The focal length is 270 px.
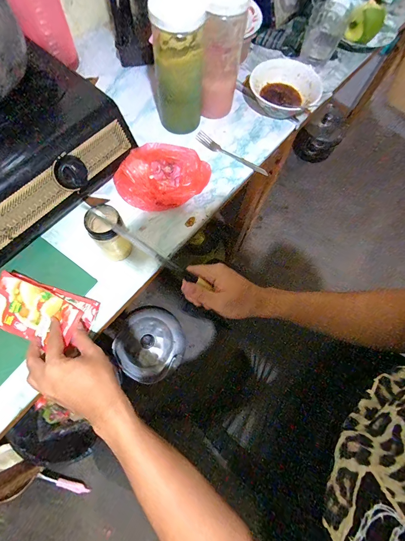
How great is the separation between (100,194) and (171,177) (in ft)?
0.48

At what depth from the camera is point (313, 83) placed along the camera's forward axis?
2.091 ft

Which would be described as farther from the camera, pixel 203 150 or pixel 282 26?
pixel 282 26

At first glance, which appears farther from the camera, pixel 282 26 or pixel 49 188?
pixel 282 26

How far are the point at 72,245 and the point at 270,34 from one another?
748 mm

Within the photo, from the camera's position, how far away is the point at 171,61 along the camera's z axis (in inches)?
18.55

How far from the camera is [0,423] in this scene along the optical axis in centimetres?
39.1

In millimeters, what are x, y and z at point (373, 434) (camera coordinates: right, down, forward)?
(185, 176, 296)

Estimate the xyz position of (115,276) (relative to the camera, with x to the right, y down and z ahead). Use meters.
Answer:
(-0.155, 0.011, 0.486)

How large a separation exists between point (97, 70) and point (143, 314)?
0.75 meters

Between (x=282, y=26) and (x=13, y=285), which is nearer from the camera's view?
(x=13, y=285)

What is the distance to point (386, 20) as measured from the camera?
0.75 meters

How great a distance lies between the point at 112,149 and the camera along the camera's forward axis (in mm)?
500

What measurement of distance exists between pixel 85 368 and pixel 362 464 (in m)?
0.32

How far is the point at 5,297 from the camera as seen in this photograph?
16.75 inches

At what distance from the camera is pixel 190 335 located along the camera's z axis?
47.13 inches

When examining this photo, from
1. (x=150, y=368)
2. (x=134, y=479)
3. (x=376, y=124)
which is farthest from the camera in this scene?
(x=376, y=124)

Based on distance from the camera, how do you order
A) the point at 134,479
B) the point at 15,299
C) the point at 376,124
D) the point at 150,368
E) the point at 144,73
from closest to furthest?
the point at 134,479 → the point at 15,299 → the point at 144,73 → the point at 150,368 → the point at 376,124

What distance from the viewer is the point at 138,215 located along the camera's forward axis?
1.720 feet

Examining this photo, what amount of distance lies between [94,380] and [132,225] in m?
0.28

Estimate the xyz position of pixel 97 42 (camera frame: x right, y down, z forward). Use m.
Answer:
(-0.267, -0.578, 0.695)

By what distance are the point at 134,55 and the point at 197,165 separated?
38.6 cm

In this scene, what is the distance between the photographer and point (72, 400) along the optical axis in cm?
34.1
